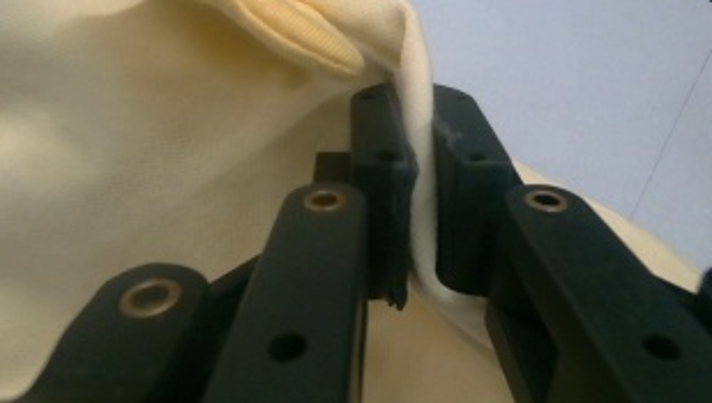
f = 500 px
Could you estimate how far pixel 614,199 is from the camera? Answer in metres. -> Maybe 0.222m.
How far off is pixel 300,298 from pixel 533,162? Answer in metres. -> Best guess: 0.184m.
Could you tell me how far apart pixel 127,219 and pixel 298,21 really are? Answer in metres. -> 0.093m
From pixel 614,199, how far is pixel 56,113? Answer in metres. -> Looks like 0.227m.
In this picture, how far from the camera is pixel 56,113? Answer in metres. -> Depth: 0.172m.
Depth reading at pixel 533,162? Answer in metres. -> About 0.221m.
